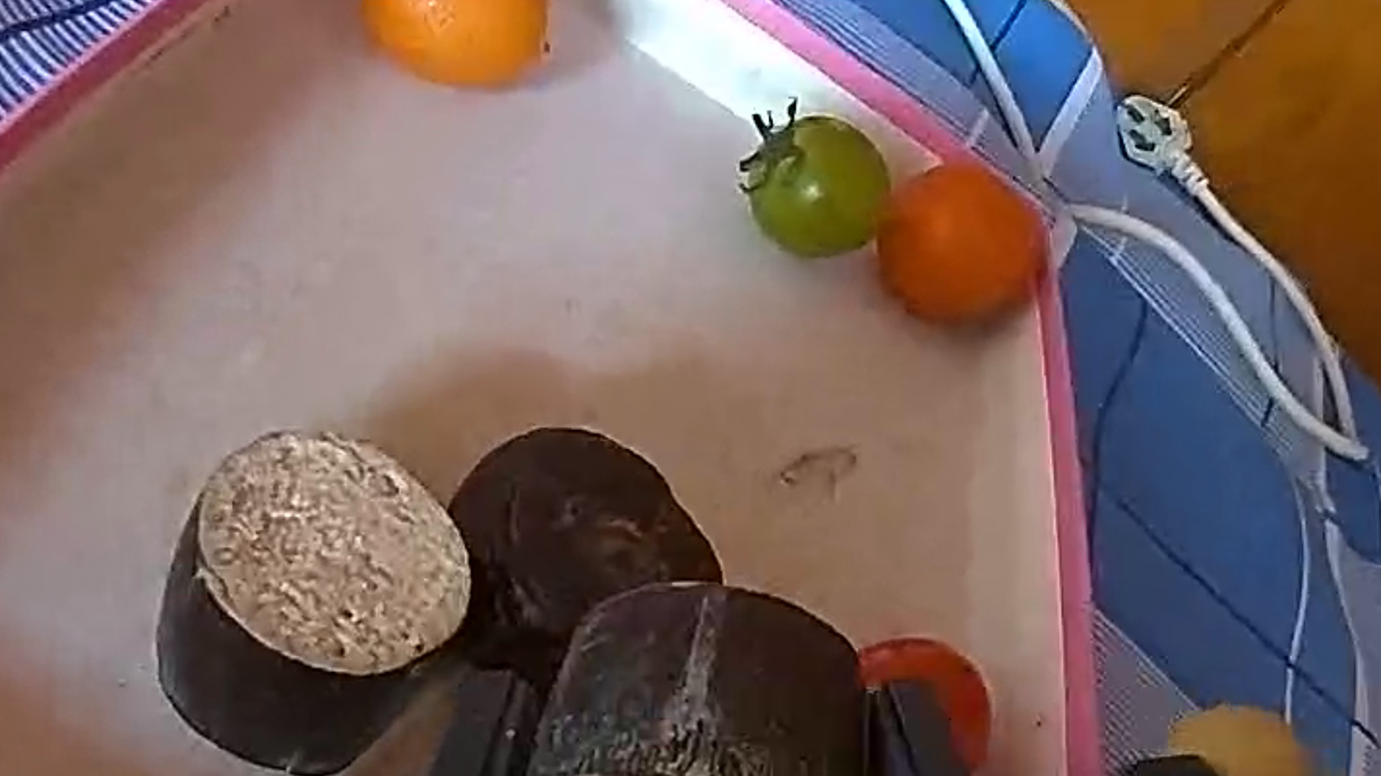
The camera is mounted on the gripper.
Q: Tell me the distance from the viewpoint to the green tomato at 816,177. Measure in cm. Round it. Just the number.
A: 26
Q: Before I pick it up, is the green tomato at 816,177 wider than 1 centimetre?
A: yes
